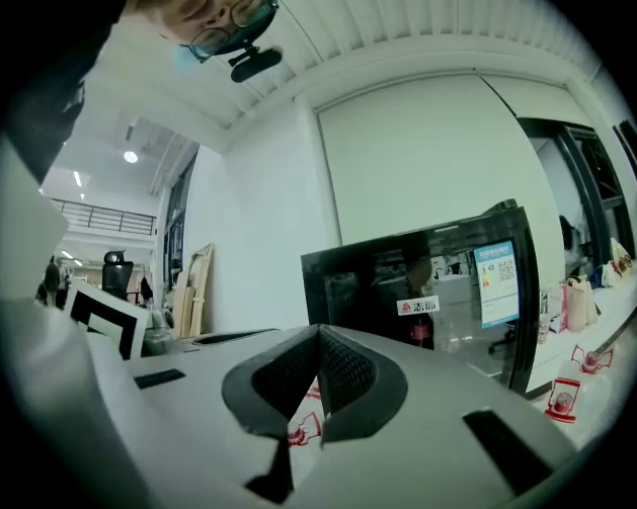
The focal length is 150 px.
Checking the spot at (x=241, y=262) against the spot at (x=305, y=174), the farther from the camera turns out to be the spot at (x=241, y=262).
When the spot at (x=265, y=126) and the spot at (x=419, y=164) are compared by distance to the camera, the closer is the spot at (x=419, y=164).
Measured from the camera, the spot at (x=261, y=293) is 111.4 cm away.
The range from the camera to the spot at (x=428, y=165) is 77.5 cm.
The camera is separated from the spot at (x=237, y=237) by 129.9 cm.
